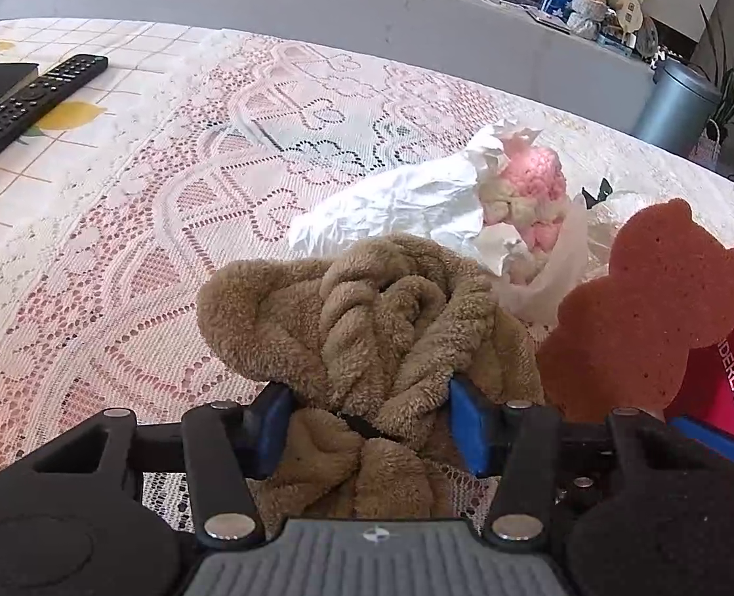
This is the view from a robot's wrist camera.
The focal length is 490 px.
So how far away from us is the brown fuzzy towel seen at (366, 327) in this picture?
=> 15.2 centimeters.
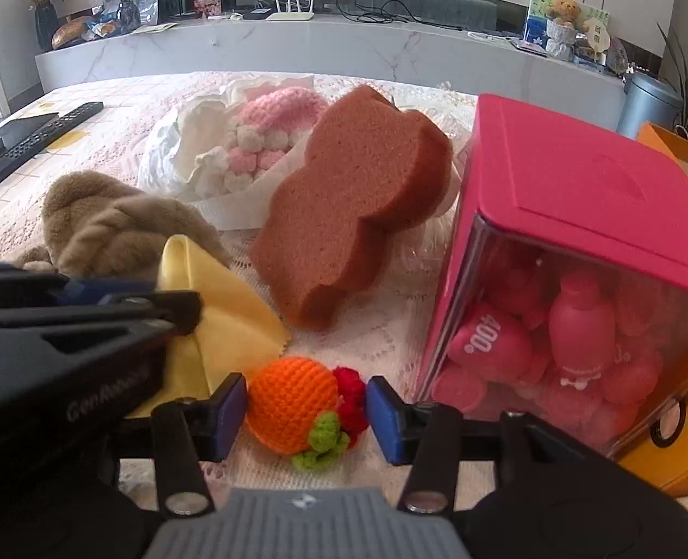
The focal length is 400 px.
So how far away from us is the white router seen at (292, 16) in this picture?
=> 154.1 centimeters.
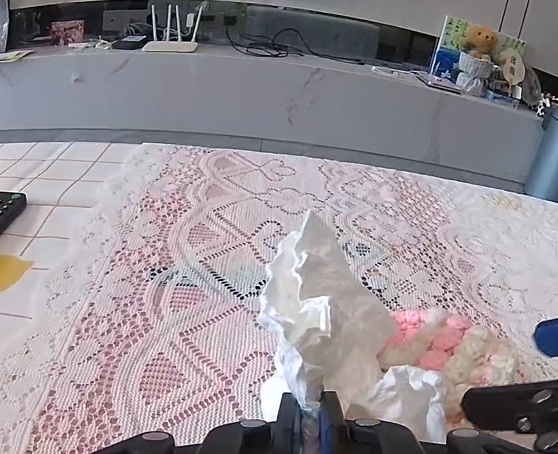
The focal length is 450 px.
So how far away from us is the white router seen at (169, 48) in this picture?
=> 158.3 centimeters.
